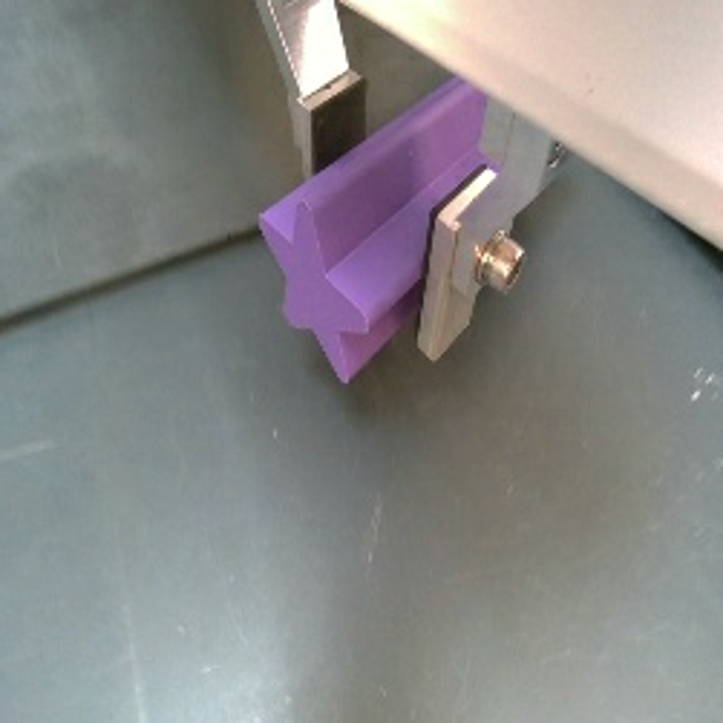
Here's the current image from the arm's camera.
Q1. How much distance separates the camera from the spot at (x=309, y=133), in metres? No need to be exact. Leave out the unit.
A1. 0.13

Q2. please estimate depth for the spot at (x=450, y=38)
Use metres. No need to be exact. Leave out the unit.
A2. 0.07

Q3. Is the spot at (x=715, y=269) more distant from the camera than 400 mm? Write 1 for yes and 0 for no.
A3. 0

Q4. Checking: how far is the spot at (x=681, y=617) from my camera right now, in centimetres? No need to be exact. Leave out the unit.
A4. 13

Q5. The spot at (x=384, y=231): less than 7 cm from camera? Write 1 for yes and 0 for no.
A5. 0

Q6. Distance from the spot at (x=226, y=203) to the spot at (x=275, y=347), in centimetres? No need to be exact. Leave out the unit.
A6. 5

